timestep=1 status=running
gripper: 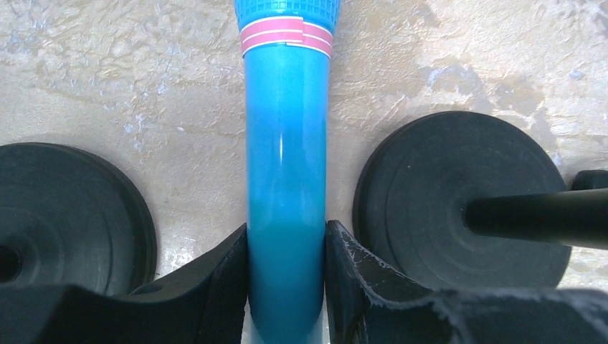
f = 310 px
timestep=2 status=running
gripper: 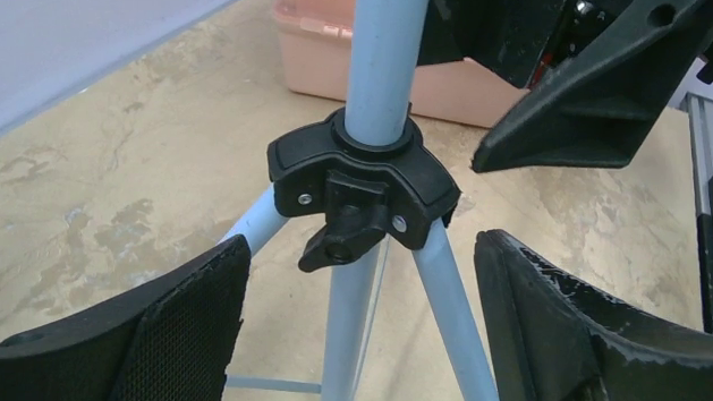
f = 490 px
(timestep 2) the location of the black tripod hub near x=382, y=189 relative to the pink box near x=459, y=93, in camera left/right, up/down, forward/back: 7.9 centimeters to the left, 8.6 centimeters down and 42.4 centimeters back
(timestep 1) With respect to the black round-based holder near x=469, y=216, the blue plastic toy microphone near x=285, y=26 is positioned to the left in the frame.
